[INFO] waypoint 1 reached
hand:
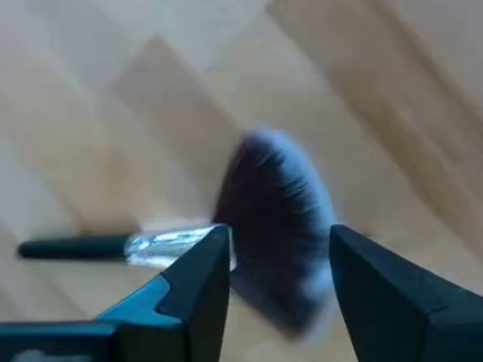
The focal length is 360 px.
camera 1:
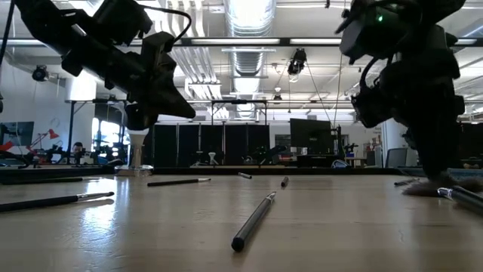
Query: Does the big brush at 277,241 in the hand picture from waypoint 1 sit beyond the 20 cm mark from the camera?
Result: No.
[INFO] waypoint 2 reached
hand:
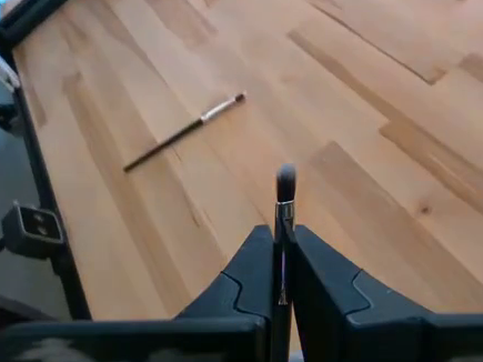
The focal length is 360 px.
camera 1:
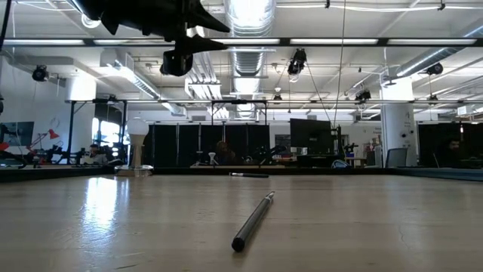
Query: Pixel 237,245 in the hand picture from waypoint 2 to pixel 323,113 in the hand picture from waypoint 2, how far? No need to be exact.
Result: approx 14 cm
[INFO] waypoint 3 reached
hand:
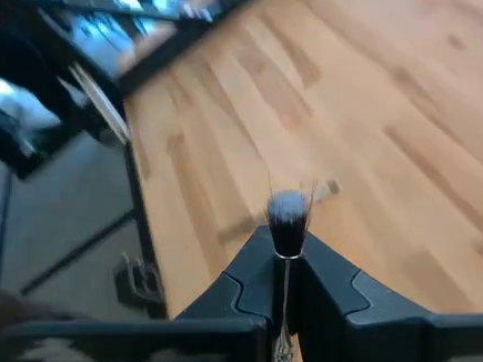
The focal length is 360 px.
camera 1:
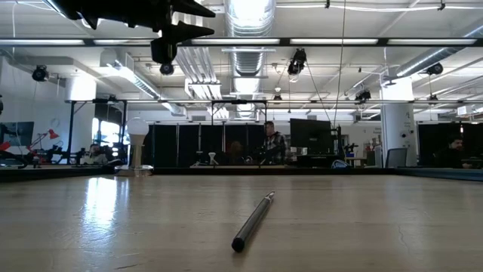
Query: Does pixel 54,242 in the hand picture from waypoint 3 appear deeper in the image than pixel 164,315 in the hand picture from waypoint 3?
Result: Yes.
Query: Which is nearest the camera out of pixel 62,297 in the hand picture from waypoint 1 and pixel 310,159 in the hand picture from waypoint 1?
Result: Pixel 310,159 in the hand picture from waypoint 1, I think.
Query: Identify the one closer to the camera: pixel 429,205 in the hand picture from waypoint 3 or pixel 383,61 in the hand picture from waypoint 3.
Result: Pixel 429,205 in the hand picture from waypoint 3 is nearer the lens.
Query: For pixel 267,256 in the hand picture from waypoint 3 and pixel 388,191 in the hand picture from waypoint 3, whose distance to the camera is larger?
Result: Pixel 388,191 in the hand picture from waypoint 3 lies farther out.
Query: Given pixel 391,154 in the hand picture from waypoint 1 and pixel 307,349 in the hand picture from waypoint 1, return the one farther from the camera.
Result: Pixel 307,349 in the hand picture from waypoint 1, I'd say.
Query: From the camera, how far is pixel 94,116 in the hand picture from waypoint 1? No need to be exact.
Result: 14 cm, roughly.
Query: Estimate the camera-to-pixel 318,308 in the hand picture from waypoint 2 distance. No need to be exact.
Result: That's 7 cm.
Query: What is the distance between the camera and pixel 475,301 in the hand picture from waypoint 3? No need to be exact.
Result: Approximately 28 cm.
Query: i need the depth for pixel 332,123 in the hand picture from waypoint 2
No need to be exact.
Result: The camera is 32 cm from pixel 332,123 in the hand picture from waypoint 2.
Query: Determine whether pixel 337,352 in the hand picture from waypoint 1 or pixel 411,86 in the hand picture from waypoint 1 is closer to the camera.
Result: I'd say pixel 411,86 in the hand picture from waypoint 1.
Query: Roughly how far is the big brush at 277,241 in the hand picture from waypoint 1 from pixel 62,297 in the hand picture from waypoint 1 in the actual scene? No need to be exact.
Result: My estimate is 13 cm.
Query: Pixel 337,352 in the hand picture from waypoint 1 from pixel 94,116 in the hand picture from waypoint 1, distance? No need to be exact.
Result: Straight line: 13 cm.
